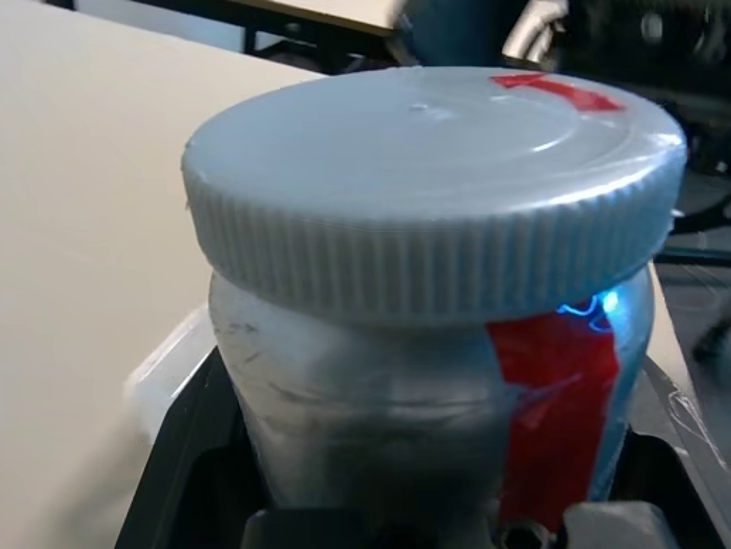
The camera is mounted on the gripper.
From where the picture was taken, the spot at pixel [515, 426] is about 6.3 cm away.
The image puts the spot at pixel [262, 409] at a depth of 7.2 cm.
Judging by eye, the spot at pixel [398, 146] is 6.6 cm from the camera.
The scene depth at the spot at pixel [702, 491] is 6.9 cm.
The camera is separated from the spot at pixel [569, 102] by 7.7 cm.
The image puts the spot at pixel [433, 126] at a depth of 7.1 cm.
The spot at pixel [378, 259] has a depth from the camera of 5.4 cm.
